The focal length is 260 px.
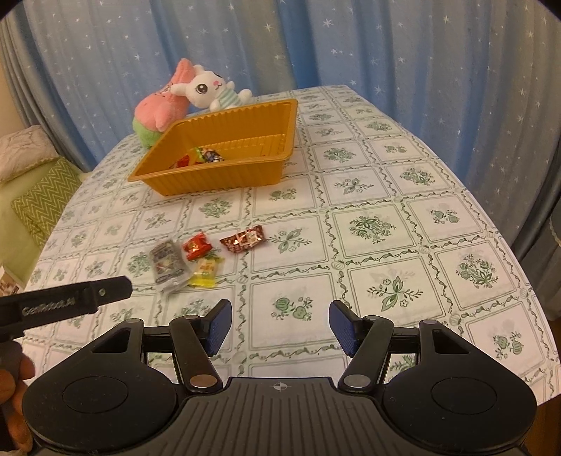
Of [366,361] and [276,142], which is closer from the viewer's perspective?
[366,361]

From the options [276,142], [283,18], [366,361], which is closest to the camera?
[366,361]

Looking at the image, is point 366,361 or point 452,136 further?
point 452,136

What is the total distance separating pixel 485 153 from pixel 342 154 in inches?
35.07

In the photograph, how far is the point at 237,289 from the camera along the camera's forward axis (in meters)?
0.27

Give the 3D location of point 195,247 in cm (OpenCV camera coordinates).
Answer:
(-9.8, 0.5, 29.5)

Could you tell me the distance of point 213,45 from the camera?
69.4 centimetres

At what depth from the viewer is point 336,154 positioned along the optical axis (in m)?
0.41

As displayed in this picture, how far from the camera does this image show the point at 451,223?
0.886 ft

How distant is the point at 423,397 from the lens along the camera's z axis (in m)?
0.05

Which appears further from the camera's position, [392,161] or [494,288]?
[392,161]

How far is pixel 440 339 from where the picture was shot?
73 millimetres

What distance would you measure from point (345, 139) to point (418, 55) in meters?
0.54

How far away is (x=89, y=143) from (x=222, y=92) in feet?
3.52

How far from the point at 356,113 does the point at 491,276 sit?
1.456 ft

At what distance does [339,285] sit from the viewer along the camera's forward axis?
251mm

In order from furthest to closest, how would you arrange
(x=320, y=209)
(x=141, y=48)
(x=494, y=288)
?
1. (x=141, y=48)
2. (x=320, y=209)
3. (x=494, y=288)

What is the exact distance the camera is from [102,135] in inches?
42.01

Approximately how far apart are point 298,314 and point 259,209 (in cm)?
16.2

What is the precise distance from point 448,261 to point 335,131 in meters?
0.34

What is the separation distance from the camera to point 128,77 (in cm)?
78.7

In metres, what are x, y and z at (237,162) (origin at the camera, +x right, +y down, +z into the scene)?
(-0.054, -0.105, 0.328)

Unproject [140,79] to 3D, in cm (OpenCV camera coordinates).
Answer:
(-56.3, -65.9, 79.9)
